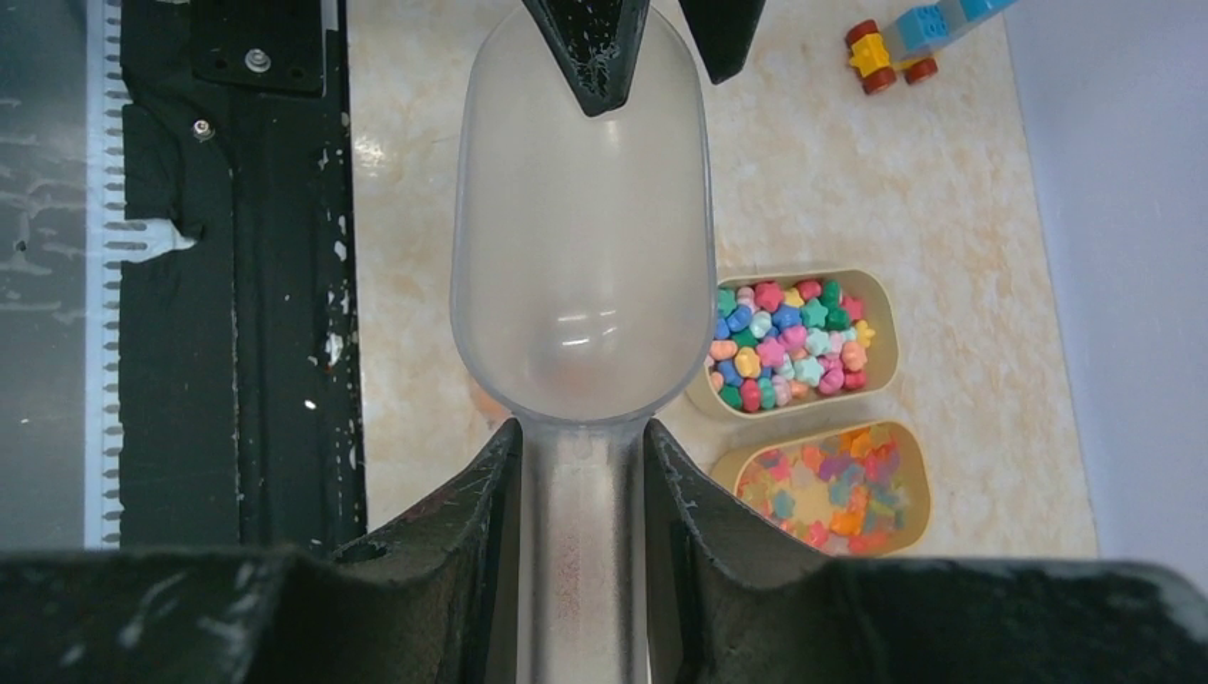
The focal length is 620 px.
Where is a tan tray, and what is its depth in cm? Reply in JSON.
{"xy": [862, 285], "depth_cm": 50.9}
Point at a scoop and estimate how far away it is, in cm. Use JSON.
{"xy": [584, 278], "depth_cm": 11.2}
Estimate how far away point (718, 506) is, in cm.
9.2
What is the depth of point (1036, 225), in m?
0.671
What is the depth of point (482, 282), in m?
0.113
